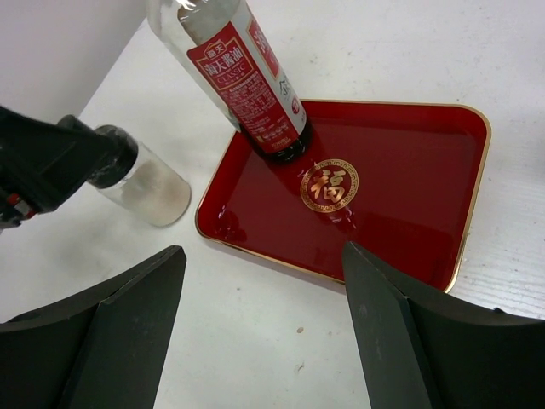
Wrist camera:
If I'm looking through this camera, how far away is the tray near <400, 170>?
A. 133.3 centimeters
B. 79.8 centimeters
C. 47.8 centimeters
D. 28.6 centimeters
D. 28.6 centimeters
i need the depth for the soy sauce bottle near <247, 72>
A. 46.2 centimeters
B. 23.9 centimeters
B. 23.9 centimeters
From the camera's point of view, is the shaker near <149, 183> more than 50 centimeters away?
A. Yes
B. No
B. No
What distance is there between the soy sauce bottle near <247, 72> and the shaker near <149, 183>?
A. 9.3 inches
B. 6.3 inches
B. 6.3 inches
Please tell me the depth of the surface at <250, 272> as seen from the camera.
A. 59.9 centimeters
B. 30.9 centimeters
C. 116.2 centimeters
B. 30.9 centimeters
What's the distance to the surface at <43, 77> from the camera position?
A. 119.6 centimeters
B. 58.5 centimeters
B. 58.5 centimeters
